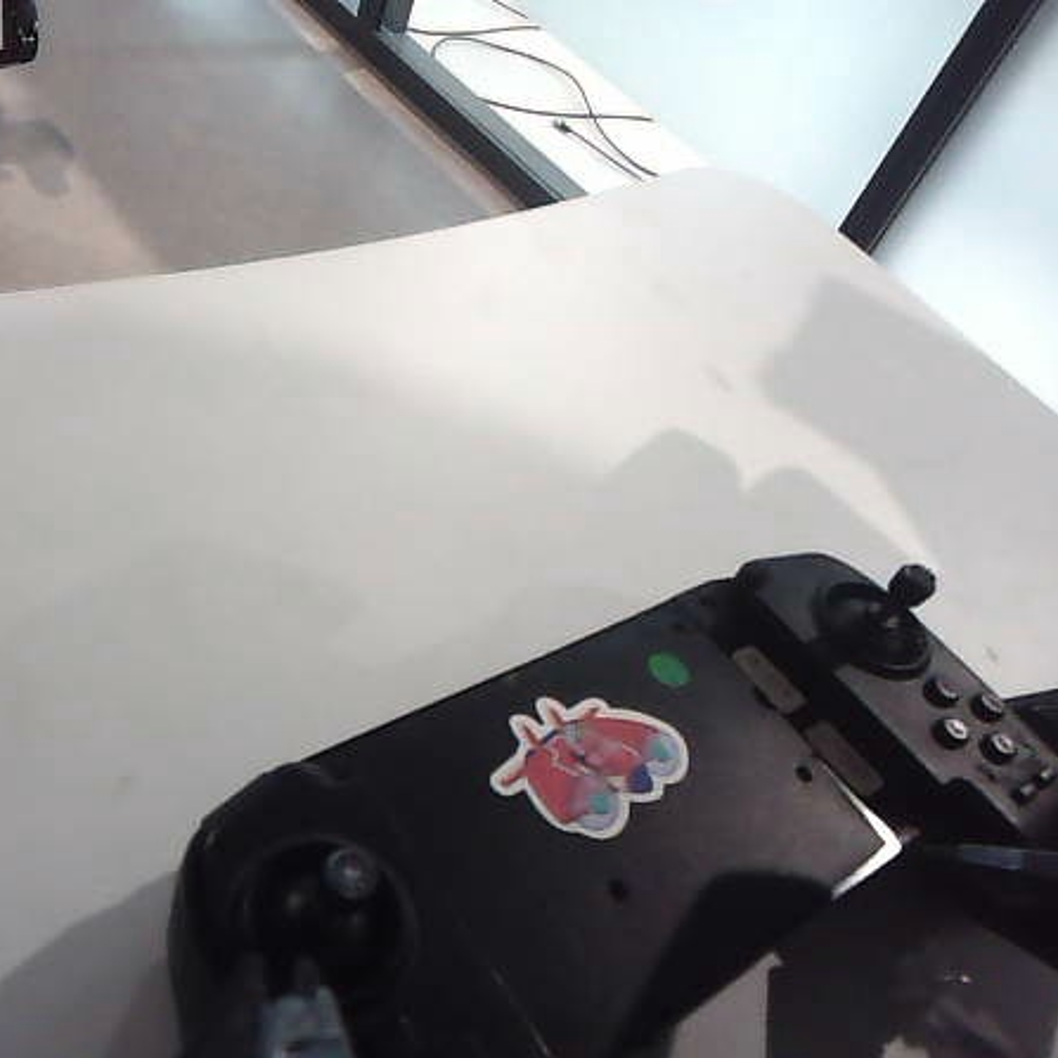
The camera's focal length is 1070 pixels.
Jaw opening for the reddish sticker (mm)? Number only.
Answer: 35
